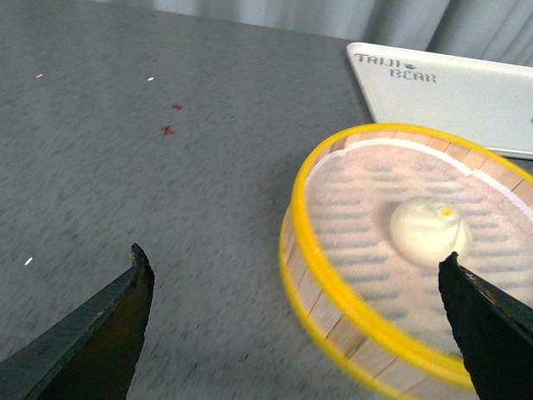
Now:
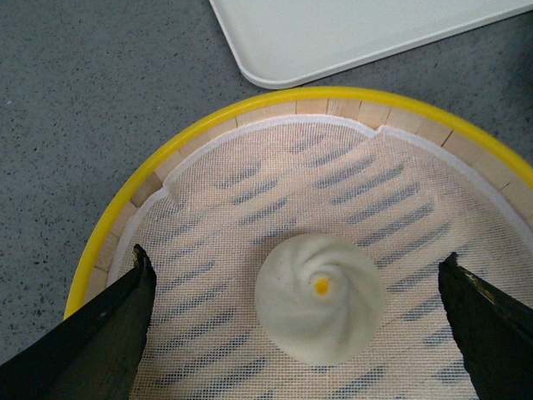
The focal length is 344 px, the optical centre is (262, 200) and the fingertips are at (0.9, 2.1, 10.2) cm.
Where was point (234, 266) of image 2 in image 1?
[372, 208]
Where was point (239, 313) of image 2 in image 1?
[373, 231]
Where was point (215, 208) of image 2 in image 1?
[362, 177]
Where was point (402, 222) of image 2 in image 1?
[478, 226]
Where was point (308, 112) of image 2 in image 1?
[434, 147]
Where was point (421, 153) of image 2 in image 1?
[497, 193]
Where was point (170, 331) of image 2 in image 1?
[329, 224]
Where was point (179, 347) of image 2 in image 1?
[335, 235]
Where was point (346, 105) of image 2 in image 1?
[459, 150]
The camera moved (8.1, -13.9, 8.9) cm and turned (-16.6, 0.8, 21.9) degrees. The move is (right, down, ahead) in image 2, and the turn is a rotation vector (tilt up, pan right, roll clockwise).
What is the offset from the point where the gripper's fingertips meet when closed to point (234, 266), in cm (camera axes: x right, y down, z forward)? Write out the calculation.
Match in image 1: (372, 208)
Lens distortion: small
With the camera's turn undone = (372, 208) rotated by (16.6, -0.8, -21.9) degrees = (348, 65)
Disparity in y = 65 - 266 = -201 px
Pixels from centre = 65 - 200 = -135 px
Depth = (focal length × move down - pixels from centre × move ahead) / disparity = (344 × (-13.9) - (-135) × 8.9) / (-201) = (-4781.6 - (-1201.5)) / (-201) = -3580.1 / (-201) = 17.8 cm
Right of the camera = (x - centre x) × depth / focal length = (234 - 262) × 17.8 / 344 = -1.4 cm
Down from the camera = (y - centre y) × depth / focal length = (266 - 200) × 17.8 / 344 = 3.4 cm
From the fingertips = (right, down, depth) - fingertips = (-1.4, 3.4, 17.8) - (0.9, 2.1, 10.2) = (-2.3, 1.3, 7.6) cm
Would closing now pinch that exact spot? no
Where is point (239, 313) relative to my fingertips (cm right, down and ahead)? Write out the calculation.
Match in image 1: (373, 231)
Lens distortion: small
With the camera's turn undone = (373, 231) rotated by (16.6, -0.8, -21.9) degrees = (356, 88)
Disparity in y = 88 - 313 = -225 px
Pixels from centre = 88 - 200 = -112 px
Depth = (focal length × move down - pixels from centre × move ahead) / disparity = (344 × (-13.9) - (-112) × 8.9) / (-225) = (-4781.6 - (-996.8)) / (-225) = -3784.8 / (-225) = 16.8 cm
Right of the camera = (x - centre x) × depth / focal length = (239 - 262) × 16.8 / 344 = -1.1 cm
Down from the camera = (y - centre y) × depth / focal length = (313 - 200) × 16.8 / 344 = 5.5 cm
From the fingertips = (right, down, depth) - fingertips = (-1.1, 5.5, 16.8) - (0.9, 2.1, 10.2) = (-2.0, 3.4, 6.6) cm
Would closing now pinch that exact spot? no
